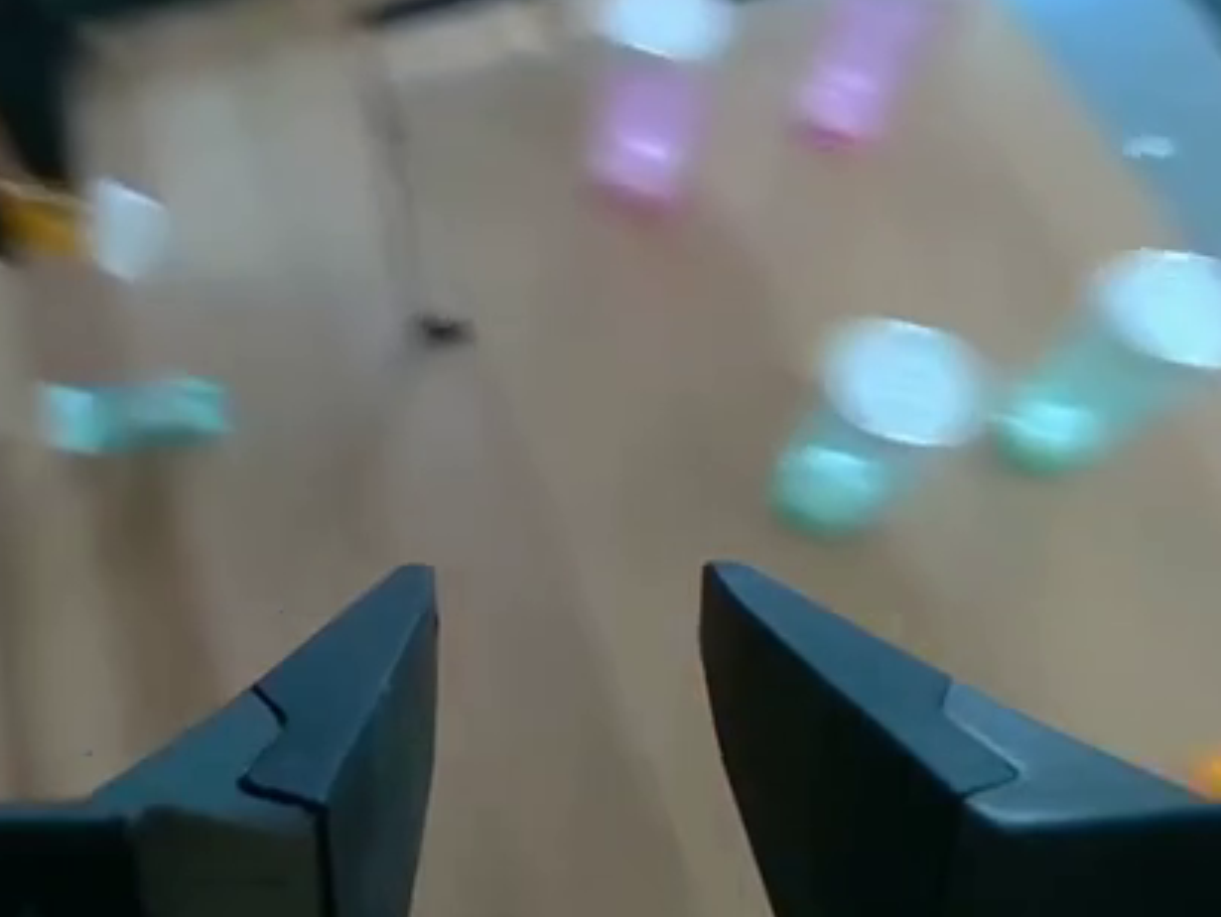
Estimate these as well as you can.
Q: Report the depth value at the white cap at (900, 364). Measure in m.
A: Approx. 0.183 meters.
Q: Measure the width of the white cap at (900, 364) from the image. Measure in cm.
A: Approx. 2.9 centimeters.
